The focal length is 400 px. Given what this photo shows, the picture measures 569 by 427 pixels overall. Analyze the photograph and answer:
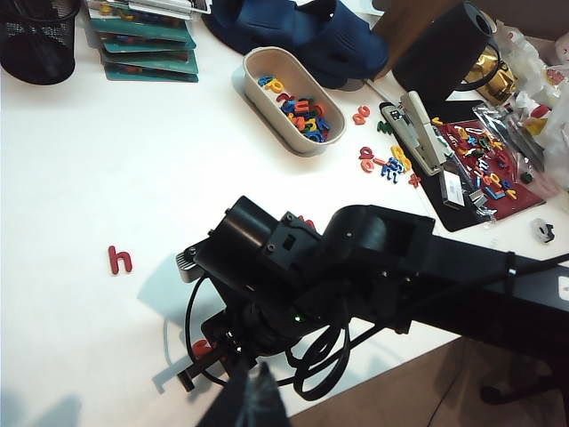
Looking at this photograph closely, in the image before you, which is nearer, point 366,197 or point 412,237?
point 412,237

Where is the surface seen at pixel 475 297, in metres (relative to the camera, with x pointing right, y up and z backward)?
(0.098, -0.044, -0.218)

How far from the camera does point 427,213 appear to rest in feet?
2.330

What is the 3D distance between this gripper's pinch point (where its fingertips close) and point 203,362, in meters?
0.275

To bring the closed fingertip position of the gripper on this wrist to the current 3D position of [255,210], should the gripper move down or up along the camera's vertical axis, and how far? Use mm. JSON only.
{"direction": "up", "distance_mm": 41}

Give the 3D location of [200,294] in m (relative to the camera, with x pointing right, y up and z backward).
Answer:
(-0.106, -0.092, -0.467)

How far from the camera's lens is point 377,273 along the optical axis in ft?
0.743

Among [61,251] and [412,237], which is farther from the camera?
[61,251]

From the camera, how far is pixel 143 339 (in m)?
0.421

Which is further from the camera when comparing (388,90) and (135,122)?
(388,90)

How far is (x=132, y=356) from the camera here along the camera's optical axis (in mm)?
409

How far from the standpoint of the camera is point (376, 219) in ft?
0.808

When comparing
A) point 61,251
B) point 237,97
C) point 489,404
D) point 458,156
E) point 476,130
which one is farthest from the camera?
point 489,404

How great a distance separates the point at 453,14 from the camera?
29.76 inches

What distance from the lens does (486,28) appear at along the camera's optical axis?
2.520 feet

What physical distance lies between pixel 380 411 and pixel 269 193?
0.976 m

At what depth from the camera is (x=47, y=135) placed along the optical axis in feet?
1.557

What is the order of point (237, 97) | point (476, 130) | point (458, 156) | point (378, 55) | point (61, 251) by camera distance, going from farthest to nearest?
1. point (476, 130)
2. point (458, 156)
3. point (378, 55)
4. point (237, 97)
5. point (61, 251)

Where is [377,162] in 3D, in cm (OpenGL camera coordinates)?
(15.0, 9.2, -71.2)

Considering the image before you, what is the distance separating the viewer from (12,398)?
352 mm

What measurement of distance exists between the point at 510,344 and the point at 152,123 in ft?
1.599

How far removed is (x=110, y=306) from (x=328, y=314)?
276mm

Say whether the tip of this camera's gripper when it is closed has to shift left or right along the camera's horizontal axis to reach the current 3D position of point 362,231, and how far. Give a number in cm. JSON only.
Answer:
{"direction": "right", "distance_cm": 5.1}

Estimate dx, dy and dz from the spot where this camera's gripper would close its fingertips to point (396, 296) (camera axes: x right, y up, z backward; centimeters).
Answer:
(6.7, -0.8, -13.2)

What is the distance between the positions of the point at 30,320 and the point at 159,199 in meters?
0.186

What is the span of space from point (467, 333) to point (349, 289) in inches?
2.69

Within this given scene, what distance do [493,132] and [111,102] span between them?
804 mm
